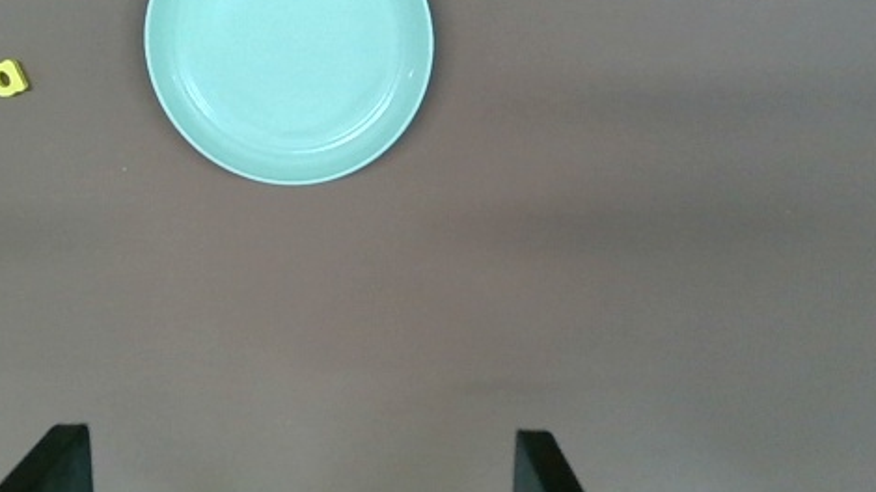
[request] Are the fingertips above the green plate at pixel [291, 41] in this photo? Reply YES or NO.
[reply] NO.
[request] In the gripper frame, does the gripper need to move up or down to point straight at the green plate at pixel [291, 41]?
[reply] Up.
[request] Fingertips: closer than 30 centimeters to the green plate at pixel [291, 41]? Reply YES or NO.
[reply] NO.
